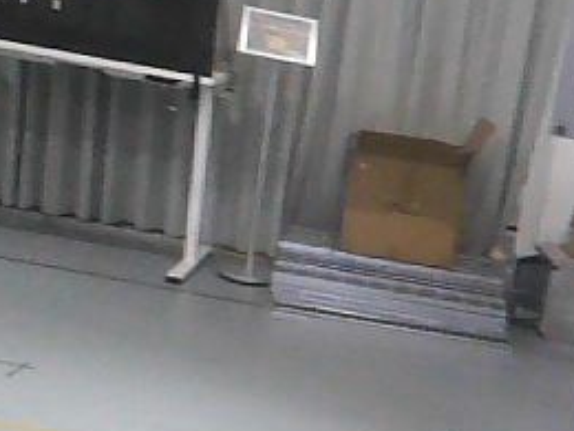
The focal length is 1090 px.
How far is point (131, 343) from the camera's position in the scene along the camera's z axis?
357.3 centimetres

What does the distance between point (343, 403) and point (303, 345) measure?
55.1 centimetres

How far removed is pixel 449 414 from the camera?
330.9 centimetres

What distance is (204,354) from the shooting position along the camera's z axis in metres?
3.574

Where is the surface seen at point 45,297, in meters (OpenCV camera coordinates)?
(-0.829, 0.290, 3.959)

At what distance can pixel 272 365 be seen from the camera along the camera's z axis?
354.1 cm

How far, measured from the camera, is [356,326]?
415.2 cm

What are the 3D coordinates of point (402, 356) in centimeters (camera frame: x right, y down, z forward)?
(40.7, 50.3, 384.5)

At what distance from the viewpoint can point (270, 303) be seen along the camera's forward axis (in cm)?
429.0

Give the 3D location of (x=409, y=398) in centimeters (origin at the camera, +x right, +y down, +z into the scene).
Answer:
(38.1, 57.9, 340.0)

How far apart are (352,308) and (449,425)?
1.107m

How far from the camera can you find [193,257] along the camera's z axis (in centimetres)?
461.7

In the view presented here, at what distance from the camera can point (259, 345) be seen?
373.6 cm

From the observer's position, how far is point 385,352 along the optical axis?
3877 mm
